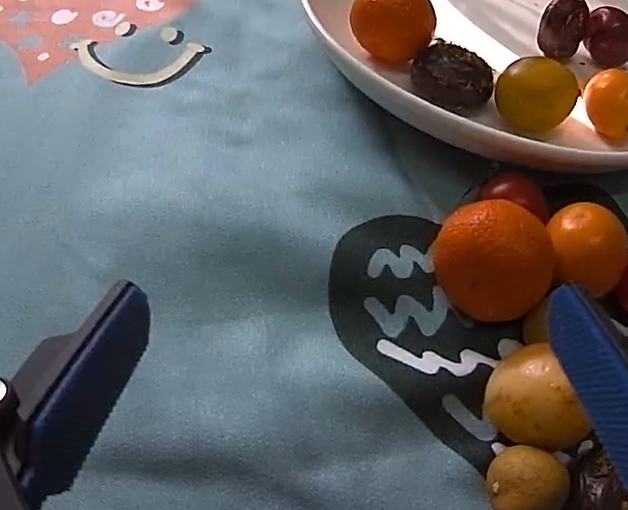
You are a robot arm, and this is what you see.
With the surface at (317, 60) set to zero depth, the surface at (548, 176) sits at -5 centimetres.
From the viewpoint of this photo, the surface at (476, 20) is 31 centimetres away.
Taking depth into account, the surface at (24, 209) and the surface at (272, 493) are 15 centimetres apart.
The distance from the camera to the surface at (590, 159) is 19 centimetres.
